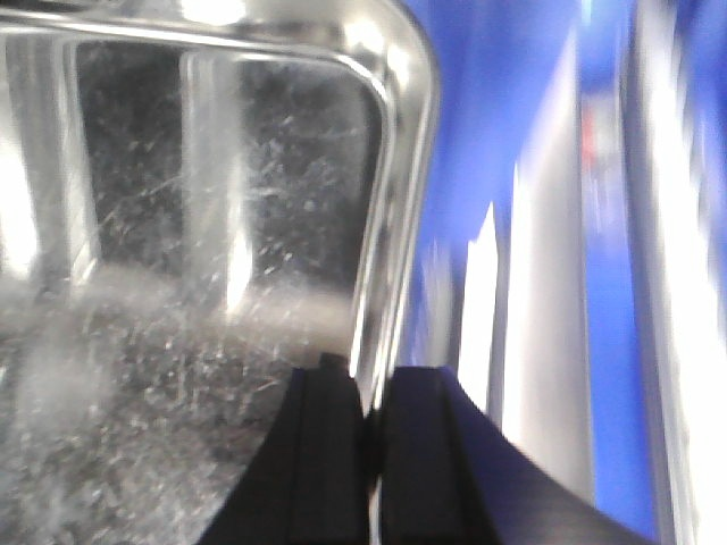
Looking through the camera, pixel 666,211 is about 0.329 m away.
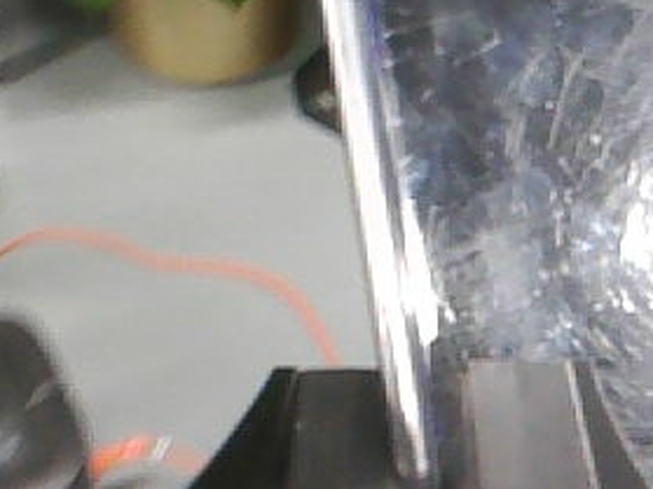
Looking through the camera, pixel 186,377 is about 1.348 m away.
